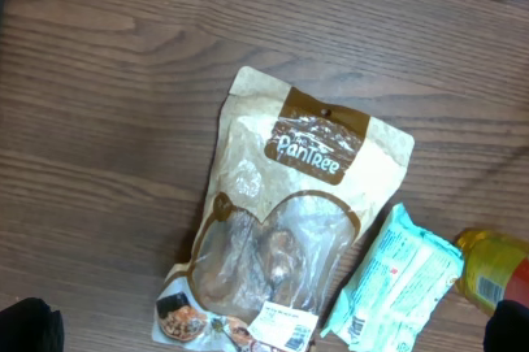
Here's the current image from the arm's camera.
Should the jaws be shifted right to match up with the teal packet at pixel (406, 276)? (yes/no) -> yes
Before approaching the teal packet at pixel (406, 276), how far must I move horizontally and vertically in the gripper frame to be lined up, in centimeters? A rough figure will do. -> right 12cm / down 15cm
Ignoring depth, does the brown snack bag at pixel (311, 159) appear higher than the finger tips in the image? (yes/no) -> yes
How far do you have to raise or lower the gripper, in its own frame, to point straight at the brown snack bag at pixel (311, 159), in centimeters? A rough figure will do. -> down 6cm
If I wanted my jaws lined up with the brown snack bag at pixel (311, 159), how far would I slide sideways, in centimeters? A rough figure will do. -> right 4cm
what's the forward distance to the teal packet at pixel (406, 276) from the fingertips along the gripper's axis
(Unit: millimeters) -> 198mm
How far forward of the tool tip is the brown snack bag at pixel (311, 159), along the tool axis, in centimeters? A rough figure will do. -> 24cm
